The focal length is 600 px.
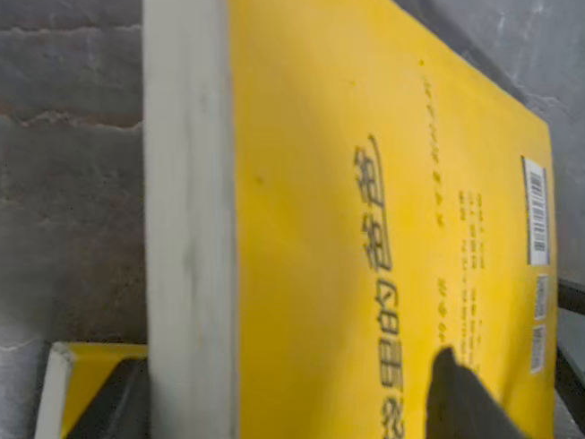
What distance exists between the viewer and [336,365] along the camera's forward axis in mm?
104

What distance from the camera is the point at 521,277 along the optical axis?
20.0 centimetres

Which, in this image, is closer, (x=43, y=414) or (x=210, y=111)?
(x=210, y=111)

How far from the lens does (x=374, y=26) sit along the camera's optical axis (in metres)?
0.131

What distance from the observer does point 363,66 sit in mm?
123

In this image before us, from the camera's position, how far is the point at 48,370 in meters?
0.148

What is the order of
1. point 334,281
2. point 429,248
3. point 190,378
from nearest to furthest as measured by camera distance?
point 190,378 → point 334,281 → point 429,248

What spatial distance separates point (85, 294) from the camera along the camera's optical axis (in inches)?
6.13

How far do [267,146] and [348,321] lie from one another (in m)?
0.034

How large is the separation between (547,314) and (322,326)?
15.1 centimetres

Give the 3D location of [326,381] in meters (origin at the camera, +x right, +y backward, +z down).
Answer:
(0.005, -0.101, 0.025)

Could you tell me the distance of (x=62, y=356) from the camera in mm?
147

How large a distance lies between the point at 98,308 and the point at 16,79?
6.0 centimetres

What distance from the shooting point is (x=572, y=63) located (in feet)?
1.022

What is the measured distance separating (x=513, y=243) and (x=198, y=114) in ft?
0.452

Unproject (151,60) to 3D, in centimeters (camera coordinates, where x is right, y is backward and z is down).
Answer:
(-2.2, -8.8, -2.2)

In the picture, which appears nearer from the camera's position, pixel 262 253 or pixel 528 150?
pixel 262 253
